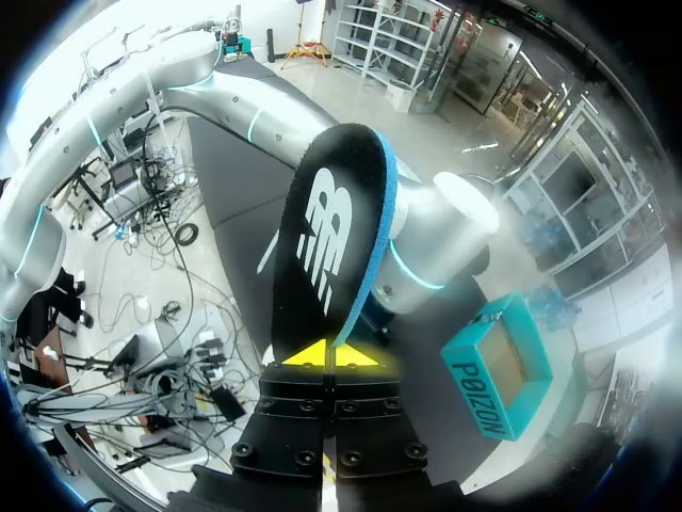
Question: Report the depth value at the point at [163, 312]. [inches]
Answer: 45.5 in

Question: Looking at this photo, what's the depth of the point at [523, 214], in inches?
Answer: 80.6 in

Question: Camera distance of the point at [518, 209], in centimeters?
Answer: 214.6 cm

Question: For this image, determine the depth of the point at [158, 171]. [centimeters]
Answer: 148.4 cm

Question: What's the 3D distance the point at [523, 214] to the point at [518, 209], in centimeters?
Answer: 13.2 cm

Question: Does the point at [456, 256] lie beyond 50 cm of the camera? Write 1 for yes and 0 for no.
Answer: 0

